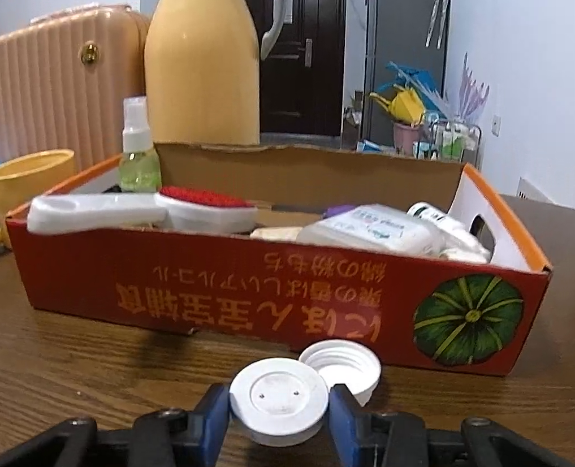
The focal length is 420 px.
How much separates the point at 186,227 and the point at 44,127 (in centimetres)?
34.8

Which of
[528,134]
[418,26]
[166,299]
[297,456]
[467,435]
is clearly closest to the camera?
[467,435]

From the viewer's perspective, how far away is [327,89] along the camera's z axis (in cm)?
430.4

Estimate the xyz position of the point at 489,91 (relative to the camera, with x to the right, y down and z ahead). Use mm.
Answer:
(938, -696, 1744)

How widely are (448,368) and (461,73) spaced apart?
242.5 cm

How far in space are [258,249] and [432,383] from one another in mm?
117

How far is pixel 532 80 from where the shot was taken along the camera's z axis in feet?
4.16

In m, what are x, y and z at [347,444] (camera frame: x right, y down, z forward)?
(0.017, 0.056, 0.102)

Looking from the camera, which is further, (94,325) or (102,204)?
(94,325)

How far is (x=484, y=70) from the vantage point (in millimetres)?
1797

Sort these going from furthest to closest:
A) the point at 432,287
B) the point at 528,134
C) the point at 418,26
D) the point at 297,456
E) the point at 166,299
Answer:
the point at 418,26 → the point at 528,134 → the point at 166,299 → the point at 432,287 → the point at 297,456

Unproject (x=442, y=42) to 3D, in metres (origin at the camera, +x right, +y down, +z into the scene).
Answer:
(1.064, -1.359, 2.585)

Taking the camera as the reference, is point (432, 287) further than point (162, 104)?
No

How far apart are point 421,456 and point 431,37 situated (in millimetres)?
3048

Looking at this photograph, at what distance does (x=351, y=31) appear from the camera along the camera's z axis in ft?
13.21

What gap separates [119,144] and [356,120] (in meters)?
3.27

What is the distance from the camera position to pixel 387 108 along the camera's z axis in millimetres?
2685

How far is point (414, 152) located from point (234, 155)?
2178 millimetres

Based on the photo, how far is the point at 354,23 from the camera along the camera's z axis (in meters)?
3.98

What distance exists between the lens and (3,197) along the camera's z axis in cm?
32.3

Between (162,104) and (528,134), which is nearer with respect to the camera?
(162,104)

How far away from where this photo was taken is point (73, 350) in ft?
0.73

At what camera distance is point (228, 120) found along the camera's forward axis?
1.547 ft
